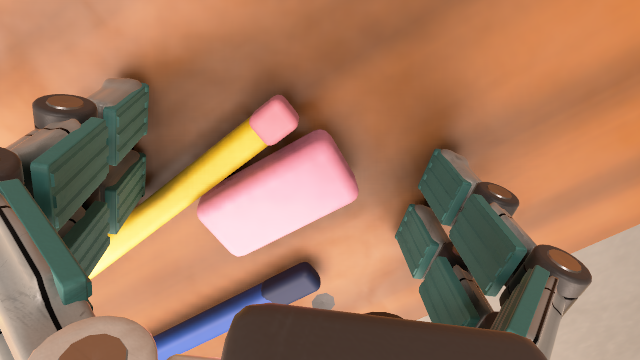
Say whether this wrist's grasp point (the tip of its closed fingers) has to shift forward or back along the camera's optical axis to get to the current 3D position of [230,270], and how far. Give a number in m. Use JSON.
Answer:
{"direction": "forward", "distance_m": 0.030}

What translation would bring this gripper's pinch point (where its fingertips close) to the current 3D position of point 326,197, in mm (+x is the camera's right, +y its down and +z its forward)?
(15, 8, -9)

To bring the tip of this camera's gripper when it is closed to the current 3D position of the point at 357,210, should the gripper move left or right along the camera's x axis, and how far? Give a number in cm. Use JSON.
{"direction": "right", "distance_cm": 2.9}

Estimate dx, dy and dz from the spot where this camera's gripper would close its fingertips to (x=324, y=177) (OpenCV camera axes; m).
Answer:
(0.014, 0.000, -0.013)

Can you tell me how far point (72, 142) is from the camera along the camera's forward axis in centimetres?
8.8

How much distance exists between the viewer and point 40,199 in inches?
3.24

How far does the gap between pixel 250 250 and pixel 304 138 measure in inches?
2.01

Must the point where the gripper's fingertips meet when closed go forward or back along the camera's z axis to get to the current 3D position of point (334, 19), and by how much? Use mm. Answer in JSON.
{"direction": "back", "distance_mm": 23}

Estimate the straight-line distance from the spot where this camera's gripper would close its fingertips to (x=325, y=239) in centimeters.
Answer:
4.1

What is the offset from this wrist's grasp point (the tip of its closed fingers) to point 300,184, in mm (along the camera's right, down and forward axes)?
(5, 3, -12)

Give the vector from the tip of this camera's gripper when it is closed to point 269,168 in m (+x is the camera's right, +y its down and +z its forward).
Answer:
(-0.006, -0.003, -0.013)

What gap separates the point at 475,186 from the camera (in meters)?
0.133

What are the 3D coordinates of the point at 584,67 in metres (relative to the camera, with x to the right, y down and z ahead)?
(0.100, -0.043, 0.141)

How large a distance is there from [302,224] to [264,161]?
2.9cm

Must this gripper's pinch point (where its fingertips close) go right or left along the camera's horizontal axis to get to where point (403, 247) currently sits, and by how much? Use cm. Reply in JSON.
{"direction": "right", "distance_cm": 4.9}

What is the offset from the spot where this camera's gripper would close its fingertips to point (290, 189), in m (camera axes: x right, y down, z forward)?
(0.001, 0.005, -0.012)

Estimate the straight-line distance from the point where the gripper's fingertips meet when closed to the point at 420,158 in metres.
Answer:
0.055

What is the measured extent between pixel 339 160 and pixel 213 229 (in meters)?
0.056

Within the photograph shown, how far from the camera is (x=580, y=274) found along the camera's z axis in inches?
3.76

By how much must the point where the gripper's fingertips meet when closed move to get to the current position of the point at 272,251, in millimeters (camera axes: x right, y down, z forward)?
(-10, 35, 26)
